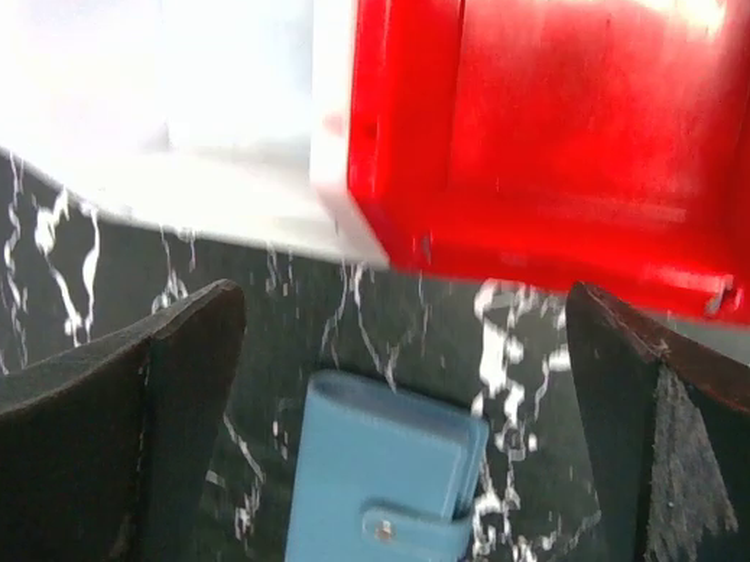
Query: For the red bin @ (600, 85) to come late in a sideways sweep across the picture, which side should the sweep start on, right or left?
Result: Left
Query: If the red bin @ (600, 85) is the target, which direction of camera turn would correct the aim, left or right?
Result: Right
